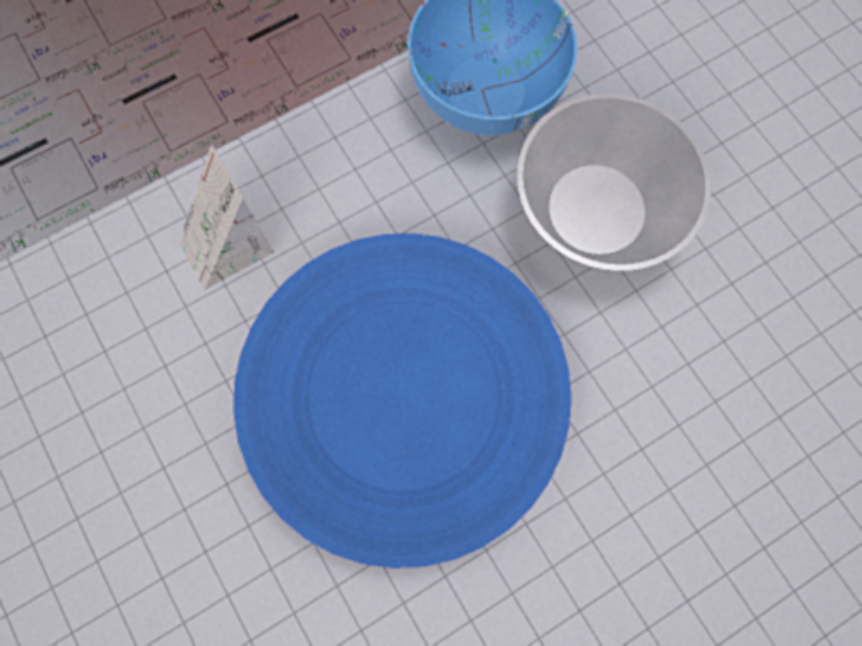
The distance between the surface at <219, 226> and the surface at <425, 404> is 17.6 centimeters.
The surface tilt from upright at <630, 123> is 27 degrees.
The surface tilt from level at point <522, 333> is 20 degrees.
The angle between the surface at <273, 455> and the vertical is 70 degrees.
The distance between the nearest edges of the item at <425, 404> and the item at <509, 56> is 7.6 centimeters.
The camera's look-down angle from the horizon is 75 degrees.
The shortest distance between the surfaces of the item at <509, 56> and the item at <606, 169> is 0.4 centimeters.
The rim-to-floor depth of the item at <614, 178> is 4.7 centimeters.
